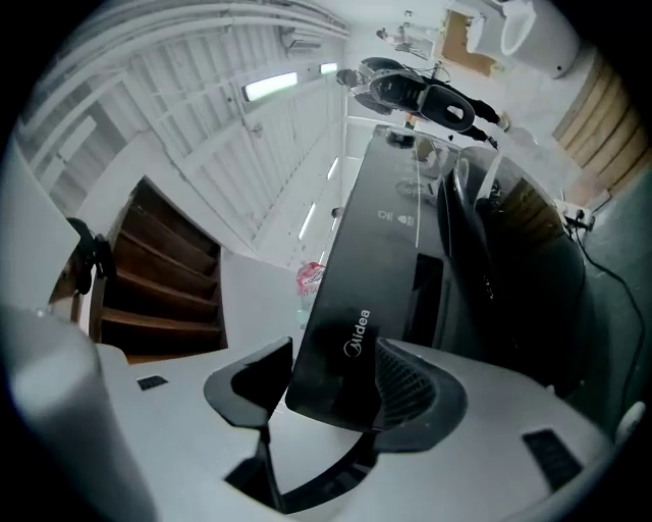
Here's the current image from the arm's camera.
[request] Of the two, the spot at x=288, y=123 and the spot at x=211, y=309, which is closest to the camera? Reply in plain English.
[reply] Of the two, the spot at x=288, y=123 and the spot at x=211, y=309, the one nearest the camera is the spot at x=211, y=309.
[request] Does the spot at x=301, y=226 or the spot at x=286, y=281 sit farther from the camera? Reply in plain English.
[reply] Ranking the spot at x=301, y=226 and the spot at x=286, y=281 by depth, the farther comes out as the spot at x=301, y=226.
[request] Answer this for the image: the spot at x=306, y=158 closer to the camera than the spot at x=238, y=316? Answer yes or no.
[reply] No.
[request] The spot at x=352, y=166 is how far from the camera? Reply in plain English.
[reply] Looking through the camera, the spot at x=352, y=166 is about 5.73 m away.
